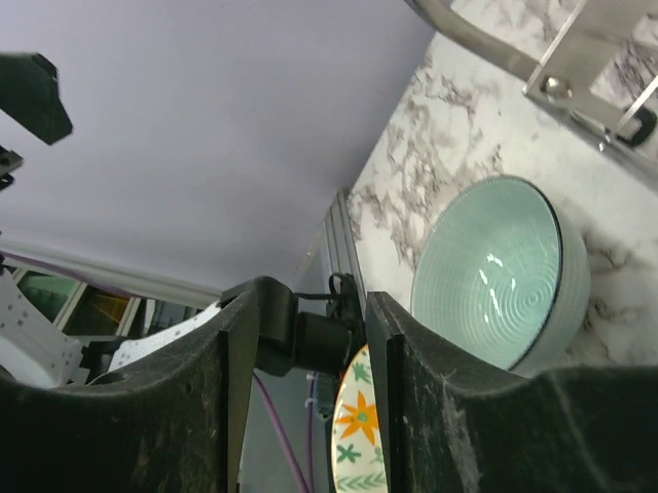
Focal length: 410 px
Input: The teal bowl located at (504, 279): left or right of the hand?
Output: right
Input: 15 cm forward along the gripper axis — would that still leave it short of the teal bowl located at (504, 279)? Reply YES or NO.
Output: NO.
